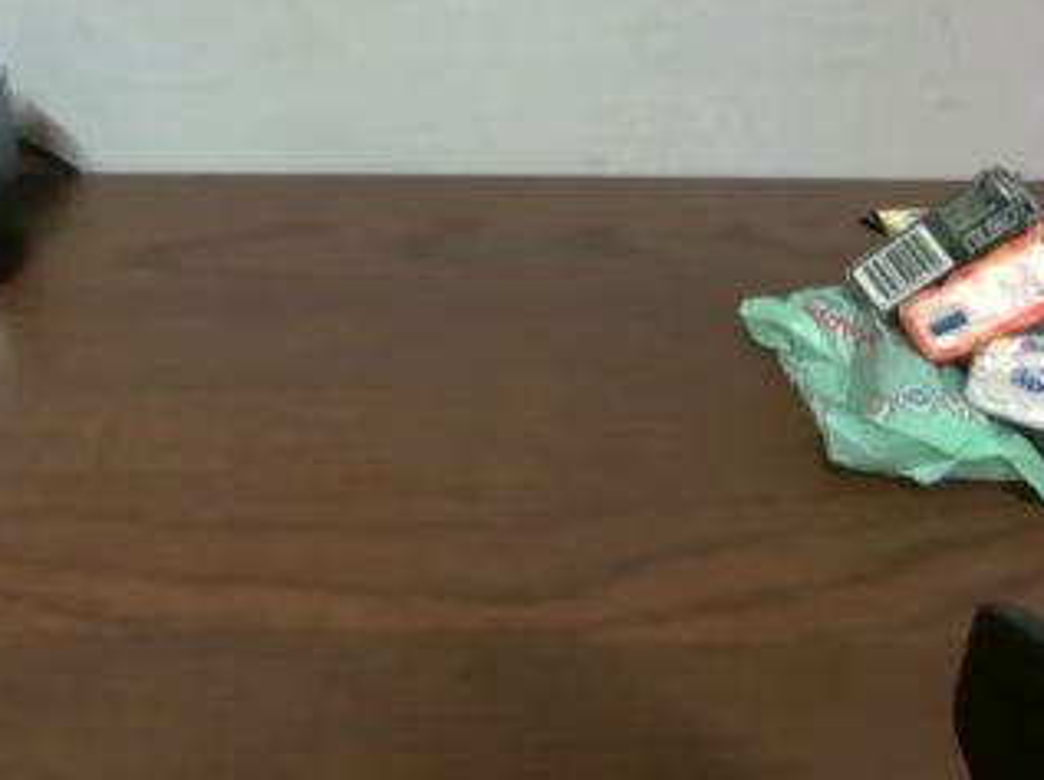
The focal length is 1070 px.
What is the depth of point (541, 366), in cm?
44.5
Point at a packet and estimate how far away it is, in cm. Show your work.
Pixel: (900, 422)
Edges: (848, 464), (930, 362)
Span in the image = sqrt((930 - 848)^2 + (464 - 362)^2) = 131 px
Physical span ≈ 4.7 cm
Distance = focal length * physical span / span in the image = 1070 * 4.7 / 131 = 38.4 cm
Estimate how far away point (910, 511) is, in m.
0.368
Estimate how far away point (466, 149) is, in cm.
60.4
